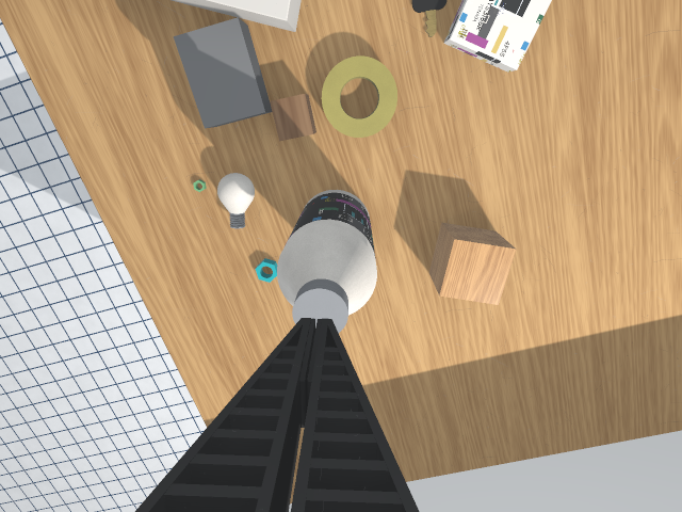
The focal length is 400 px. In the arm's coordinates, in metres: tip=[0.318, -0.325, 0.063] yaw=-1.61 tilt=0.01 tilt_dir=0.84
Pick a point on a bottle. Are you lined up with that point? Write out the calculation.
Bottle: at (329, 259)
Spot straight below the gripper: (330, 252)
Error right in the image ≈ 0.000 m
Error up in the image ≈ -0.003 m
Image right, in the arm's axes = (cos(yaw), sin(yaw)) = (cos(-1.61), sin(-1.61)) = (-0.039, -0.999)
Image up, in the arm's axes = (-sin(yaw), cos(yaw)) = (0.999, -0.039)
Move = error right × image right + error up × image up = 0.000 × (-0.039, -0.999) + (-0.003) × (0.999, -0.039) = (-0.003, 0.000) m
Target = tip + move = (0.318, -0.325) + (-0.003, 0.000) = (0.315, -0.325) m
Length of the move = √((-0.003)² + 0.000²) = 0.003 m
Lined up (within 0.02 m)? 0.003 < 0.02, so yes
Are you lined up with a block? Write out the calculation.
Block: at (293, 116)
Spot straight below the gripper: (330, 252)
Error right in the image ≈ -0.037 m
Error up in the image ≈ 0.074 m
Image right, in the arm's axes = (cos(yaw), sin(yaw)) = (cos(-1.61), sin(-1.61)) = (-0.039, -0.999)
Image up, in the arm's axes = (-sin(yaw), cos(yaw)) = (0.999, -0.039)
Move = error right × image right + error up × image up = -0.037 × (-0.039, -0.999) + 0.074 × (0.999, -0.039) = (0.075, 0.034) m
Target = tip + move = (0.318, -0.325) + (0.075, 0.034) = (0.393, -0.291) m
Length of the move = √(0.075² + 0.034²) = 0.082 m
Lined up (within 0.02 m)? 0.082 ≥ 0.02, so no
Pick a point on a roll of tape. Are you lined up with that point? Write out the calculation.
Roll of tape: at (383, 86)
Spot straight below the gripper: (330, 252)
Error right in the image ≈ 0.034 m
Error up in the image ≈ 0.097 m
Image right, in the arm's axes = (cos(yaw), sin(yaw)) = (cos(-1.61), sin(-1.61)) = (-0.039, -0.999)
Image up, in the arm's axes = (-sin(yaw), cos(yaw)) = (0.999, -0.039)
Move = error right × image right + error up × image up = 0.034 × (-0.039, -0.999) + 0.097 × (0.999, -0.039) = (0.096, -0.038) m
Target = tip + move = (0.318, -0.325) + (0.096, -0.038) = (0.414, -0.363) m
Length of the move = √(0.096² + (-0.038)²) = 0.103 m
Lined up (within 0.02 m)? 0.103 ≥ 0.02, so no
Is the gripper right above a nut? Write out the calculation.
Nut: at (263, 274)
Spot straight below the gripper: (330, 252)
Error right in the image ≈ -0.073 m
Error up in the image ≈ -0.074 m
Image right, in the arm's axes = (cos(yaw), sin(yaw)) = (cos(-1.61), sin(-1.61)) = (-0.039, -0.999)
Image up, in the arm's axes = (-sin(yaw), cos(yaw)) = (0.999, -0.039)
Move = error right × image right + error up × image up = -0.073 × (-0.039, -0.999) + (-0.074) × (0.999, -0.039) = (-0.071, 0.076) m
Target = tip + move = (0.318, -0.325) + (-0.071, 0.076) = (0.247, -0.249) m
Length of the move = √((-0.071)² + 0.076²) = 0.104 m
Lined up (within 0.02 m)? 0.104 ≥ 0.02, so no
